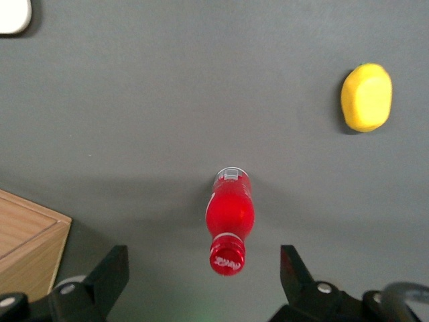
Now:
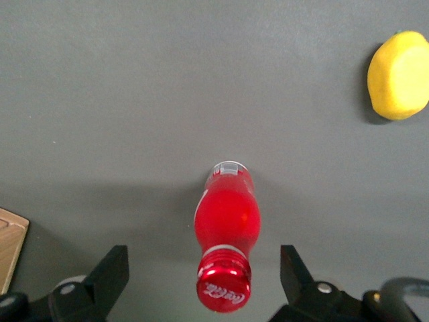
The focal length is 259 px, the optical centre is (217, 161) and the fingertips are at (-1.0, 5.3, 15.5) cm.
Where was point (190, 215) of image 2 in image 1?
[202, 212]
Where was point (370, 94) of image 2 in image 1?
[343, 112]
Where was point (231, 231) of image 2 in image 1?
[232, 223]
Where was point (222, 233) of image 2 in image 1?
[225, 224]
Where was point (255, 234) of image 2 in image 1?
[249, 225]
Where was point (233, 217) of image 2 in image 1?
[234, 213]
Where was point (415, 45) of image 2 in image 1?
[374, 76]
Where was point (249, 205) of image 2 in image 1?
[245, 204]
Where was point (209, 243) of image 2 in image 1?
[217, 232]
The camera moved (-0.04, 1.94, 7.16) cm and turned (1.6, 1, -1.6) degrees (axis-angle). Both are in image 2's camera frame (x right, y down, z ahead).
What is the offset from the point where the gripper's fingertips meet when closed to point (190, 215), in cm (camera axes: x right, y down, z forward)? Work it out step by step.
Same point in image 1: (202, 212)
Lens distortion: small
Without the rotation = (202, 212) rotated by (-1.6, -1, 1.6) degrees = (196, 219)
Shift in x = 196 - 190 = 6 px, too small to triangulate
Depth by eye ≈ 31.5 cm
Right of the camera = (x - centre x) · depth / focal length = (190 - 217) · 31.5 / 259 = -3.3 cm
Down from the camera = (y - centre y) · depth / focal length = (215 - 161) · 31.5 / 259 = 6.6 cm
From the fingertips = (right, down, depth) - fingertips = (-3.3, 6.6, 31.5) - (-1.0, 5.3, 15.5) = (-2.3, 1.3, 16.0) cm
Between the fingers? no
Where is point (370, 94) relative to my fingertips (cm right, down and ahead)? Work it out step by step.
Same point in image 1: (343, 112)
Lens distortion: small
Without the rotation = (343, 112) rotated by (-1.6, -1, 1.6) degrees = (338, 123)
Shift in x = 338 - 370 = -32 px
Pixels from centre = 338 - 217 = 121 px
Depth = (focal length · move right - pixels from centre · move ahead) / shift = (259 · (-0.04) - 121 · 7.16) / (-32) = (-10.36 - 866.36) / (-32) = -876.72 / (-32) = 27.4 cm
Right of the camera = (x - centre x) · depth / focal length = (370 - 217) · 27.4 / 259 = 16.2 cm
Down from the camera = (y - centre y) · depth / focal length = (94 - 161) · 27.4 / 259 = -7.1 cm
From the fingertips = (right, down, depth) - fingertips = (16.2, -7.1, 27.4) - (-1.0, 5.3, 15.5) = (17.2, -12.4, 11.9) cm
Between the fingers? no
